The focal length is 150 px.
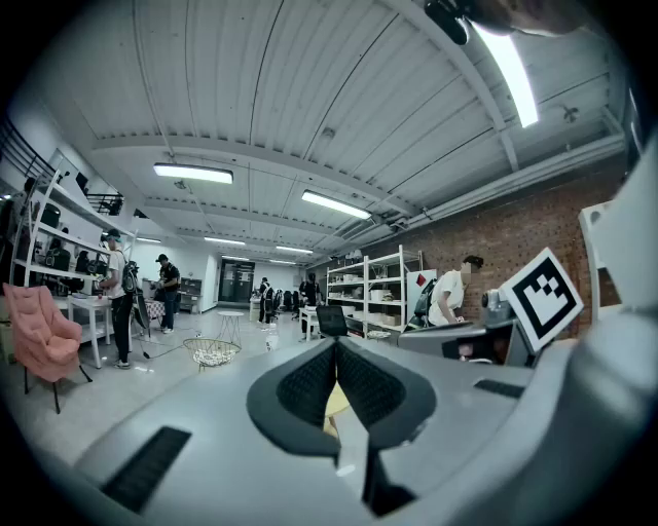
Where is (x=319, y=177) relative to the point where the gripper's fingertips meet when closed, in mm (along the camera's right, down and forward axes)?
(-167, -1220, 1888)

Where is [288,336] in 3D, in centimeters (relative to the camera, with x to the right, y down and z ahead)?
(-107.3, 192.4, 363.5)

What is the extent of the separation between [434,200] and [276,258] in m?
5.060

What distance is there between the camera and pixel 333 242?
504.8 cm

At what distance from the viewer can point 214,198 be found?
271.2 cm

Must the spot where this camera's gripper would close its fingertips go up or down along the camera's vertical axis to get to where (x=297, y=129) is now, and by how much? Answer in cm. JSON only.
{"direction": "up", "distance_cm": 157.0}

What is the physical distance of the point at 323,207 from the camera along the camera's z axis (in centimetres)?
317.0

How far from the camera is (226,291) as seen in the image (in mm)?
5032

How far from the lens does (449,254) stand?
7.633ft

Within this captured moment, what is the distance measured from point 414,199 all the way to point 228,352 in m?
3.656

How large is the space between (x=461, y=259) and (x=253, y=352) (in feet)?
13.100

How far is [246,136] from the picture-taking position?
145.9 cm

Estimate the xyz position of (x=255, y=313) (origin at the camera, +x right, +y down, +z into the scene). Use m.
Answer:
(-2.619, 1.851, 4.942)

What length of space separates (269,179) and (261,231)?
2422 mm

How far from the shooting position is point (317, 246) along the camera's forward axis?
5384 mm

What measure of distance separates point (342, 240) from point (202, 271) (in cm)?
503.8

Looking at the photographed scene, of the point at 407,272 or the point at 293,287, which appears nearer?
the point at 407,272

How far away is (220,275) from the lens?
5.014 meters

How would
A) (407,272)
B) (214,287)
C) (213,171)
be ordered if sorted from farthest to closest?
(214,287)
(407,272)
(213,171)

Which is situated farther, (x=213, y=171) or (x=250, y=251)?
(x=250, y=251)

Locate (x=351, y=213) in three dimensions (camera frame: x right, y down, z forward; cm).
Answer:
(35.0, -82.3, 258.3)

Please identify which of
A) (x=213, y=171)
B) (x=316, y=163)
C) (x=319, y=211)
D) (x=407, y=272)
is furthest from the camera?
(x=319, y=211)

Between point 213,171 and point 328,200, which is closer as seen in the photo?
point 213,171

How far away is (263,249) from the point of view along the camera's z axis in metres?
5.291

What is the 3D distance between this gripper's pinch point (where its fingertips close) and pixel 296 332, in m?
4.476

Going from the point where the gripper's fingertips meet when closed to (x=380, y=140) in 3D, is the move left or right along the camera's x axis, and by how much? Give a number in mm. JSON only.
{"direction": "right", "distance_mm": 597}

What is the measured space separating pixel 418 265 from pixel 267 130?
10.698 ft
